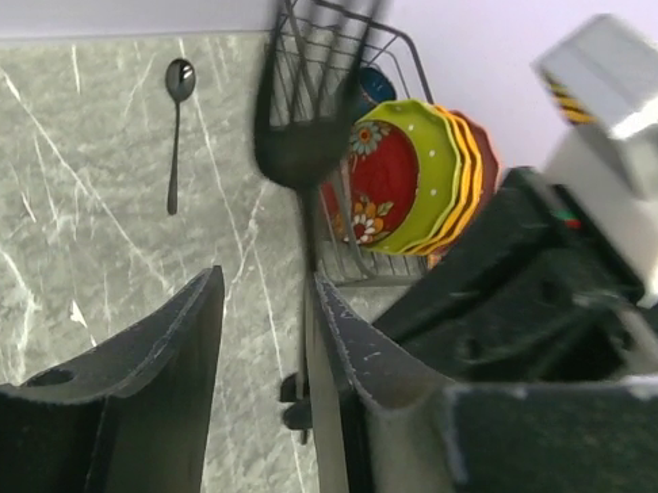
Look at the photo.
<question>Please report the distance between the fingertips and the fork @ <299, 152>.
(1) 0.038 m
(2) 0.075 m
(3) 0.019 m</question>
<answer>(1)</answer>
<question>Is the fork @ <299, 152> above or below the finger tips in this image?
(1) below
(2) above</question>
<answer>(2)</answer>
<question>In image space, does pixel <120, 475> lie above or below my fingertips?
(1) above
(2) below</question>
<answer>(2)</answer>
